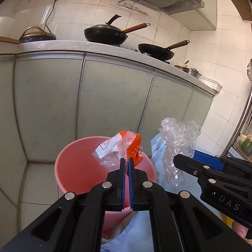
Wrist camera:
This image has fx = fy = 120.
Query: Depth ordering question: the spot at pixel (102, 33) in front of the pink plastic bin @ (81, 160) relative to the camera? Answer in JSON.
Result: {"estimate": false}
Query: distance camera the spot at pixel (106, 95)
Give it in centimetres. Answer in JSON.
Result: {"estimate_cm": 61.0}
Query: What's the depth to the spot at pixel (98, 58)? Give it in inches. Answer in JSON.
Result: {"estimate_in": 19.7}
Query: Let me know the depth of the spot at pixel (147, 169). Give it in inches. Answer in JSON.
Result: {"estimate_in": 10.7}
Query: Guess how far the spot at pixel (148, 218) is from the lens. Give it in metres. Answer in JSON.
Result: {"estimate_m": 0.154}
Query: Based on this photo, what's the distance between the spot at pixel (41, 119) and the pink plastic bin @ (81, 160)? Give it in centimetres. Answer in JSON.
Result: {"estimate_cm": 42.2}
